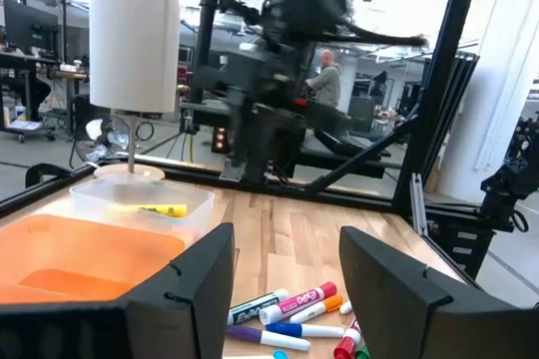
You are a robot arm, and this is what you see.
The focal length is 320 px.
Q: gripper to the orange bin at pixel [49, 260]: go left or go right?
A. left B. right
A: A. left
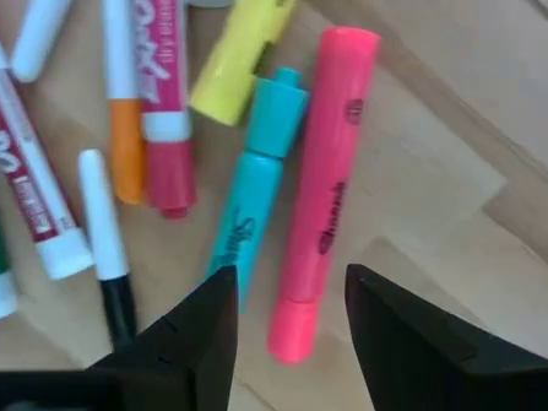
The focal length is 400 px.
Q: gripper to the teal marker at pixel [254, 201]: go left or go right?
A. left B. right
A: A. left
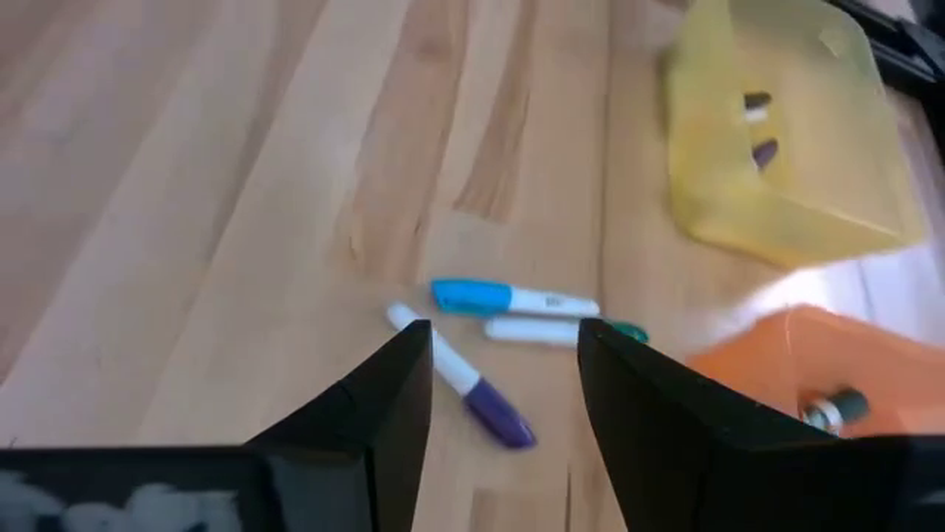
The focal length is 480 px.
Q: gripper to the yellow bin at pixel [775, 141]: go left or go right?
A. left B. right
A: B. right
